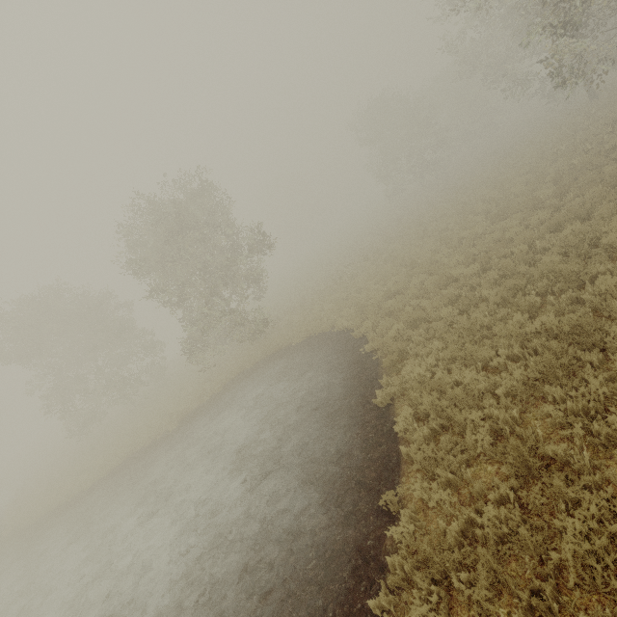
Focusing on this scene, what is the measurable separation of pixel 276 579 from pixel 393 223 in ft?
96.3

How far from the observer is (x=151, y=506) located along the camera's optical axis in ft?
36.7

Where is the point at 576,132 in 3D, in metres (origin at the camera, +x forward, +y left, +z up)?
(19.05, -16.52, 10.86)

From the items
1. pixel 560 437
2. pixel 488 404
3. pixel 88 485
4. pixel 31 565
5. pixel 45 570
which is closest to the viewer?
pixel 560 437

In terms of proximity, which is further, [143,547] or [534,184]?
[534,184]

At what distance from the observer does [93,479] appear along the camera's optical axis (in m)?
17.3

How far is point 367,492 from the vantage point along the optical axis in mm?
6234

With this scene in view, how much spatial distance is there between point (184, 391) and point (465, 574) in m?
19.6

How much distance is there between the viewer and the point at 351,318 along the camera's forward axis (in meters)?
14.5

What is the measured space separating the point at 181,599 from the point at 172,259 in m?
14.5

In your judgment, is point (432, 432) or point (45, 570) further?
point (45, 570)

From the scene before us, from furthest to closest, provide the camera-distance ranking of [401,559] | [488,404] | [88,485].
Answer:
[88,485], [488,404], [401,559]

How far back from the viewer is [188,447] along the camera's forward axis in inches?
542

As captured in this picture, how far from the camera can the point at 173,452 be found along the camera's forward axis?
14.3m

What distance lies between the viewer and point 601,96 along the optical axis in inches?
901

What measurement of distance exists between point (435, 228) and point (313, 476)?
17274mm

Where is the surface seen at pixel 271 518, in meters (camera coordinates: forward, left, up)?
(7.24, 0.87, -4.92)

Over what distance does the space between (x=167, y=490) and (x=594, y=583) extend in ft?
40.5

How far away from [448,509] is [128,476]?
1577 centimetres

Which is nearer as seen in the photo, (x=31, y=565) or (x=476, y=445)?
(x=476, y=445)
